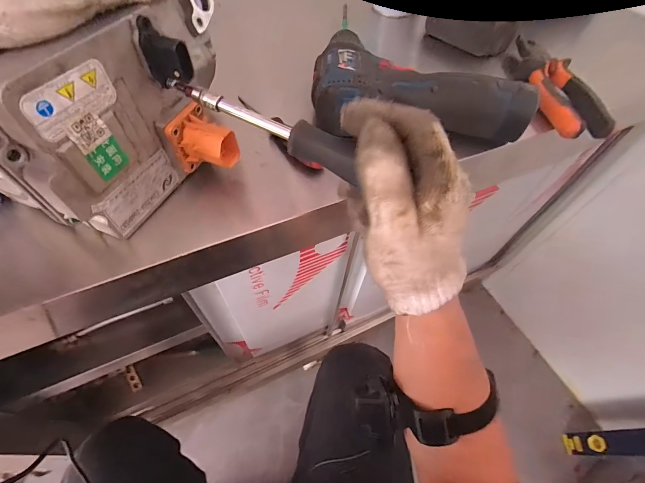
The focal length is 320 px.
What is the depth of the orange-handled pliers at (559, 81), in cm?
36.7
